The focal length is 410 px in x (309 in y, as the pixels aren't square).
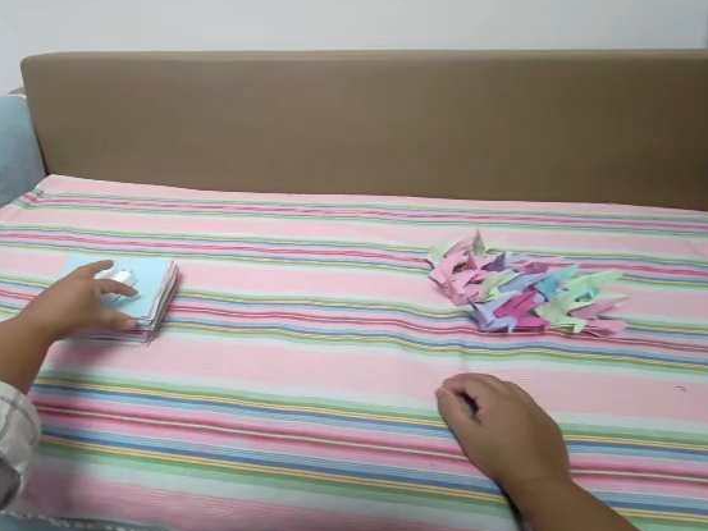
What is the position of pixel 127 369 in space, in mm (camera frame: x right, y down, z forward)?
(-242, 148, 422)

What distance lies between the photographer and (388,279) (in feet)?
2.115

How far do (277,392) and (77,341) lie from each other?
0.244 meters

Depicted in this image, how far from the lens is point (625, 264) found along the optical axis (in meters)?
0.743

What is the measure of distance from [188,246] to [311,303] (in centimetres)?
25.2

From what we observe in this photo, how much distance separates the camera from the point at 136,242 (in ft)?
2.082

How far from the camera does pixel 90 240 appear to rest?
62.1cm

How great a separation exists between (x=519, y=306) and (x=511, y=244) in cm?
21.3

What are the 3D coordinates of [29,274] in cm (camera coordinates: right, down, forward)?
(-47.1, 2.5, 51.5)

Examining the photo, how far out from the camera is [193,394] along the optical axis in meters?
0.412

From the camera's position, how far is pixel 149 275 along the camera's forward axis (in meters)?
0.488

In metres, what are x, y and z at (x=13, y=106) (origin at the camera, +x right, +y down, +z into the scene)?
(-0.762, -0.470, 0.708)

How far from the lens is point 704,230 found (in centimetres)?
90.3

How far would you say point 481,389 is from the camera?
454 mm

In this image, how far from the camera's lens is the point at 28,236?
60.0 centimetres

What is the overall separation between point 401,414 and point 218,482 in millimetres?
183

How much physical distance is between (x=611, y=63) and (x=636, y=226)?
412mm
